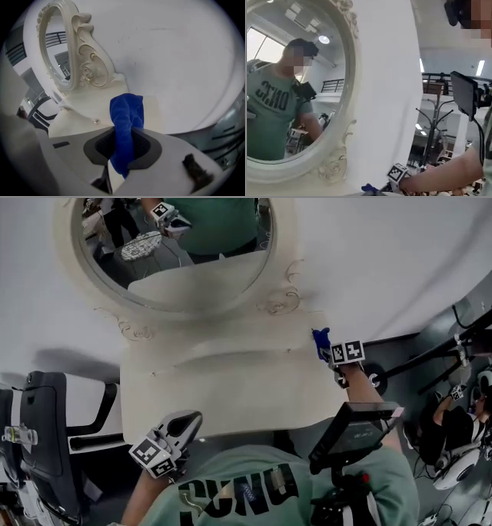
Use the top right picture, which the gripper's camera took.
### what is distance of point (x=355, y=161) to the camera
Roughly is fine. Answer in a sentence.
Along the camera's viewing axis, point (x=355, y=161) is 22 in out.

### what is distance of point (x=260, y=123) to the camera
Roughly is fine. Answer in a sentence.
Along the camera's viewing axis, point (x=260, y=123) is 11 in out.

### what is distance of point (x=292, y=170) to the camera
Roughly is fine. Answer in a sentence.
Along the camera's viewing axis, point (x=292, y=170) is 12 in out.

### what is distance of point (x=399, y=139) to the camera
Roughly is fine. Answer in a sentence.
Along the camera's viewing axis, point (x=399, y=139) is 45 in out.

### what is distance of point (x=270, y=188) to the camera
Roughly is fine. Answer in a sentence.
Along the camera's viewing axis, point (x=270, y=188) is 9 in out.

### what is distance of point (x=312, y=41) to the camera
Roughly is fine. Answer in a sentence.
Along the camera's viewing axis, point (x=312, y=41) is 17 in out.

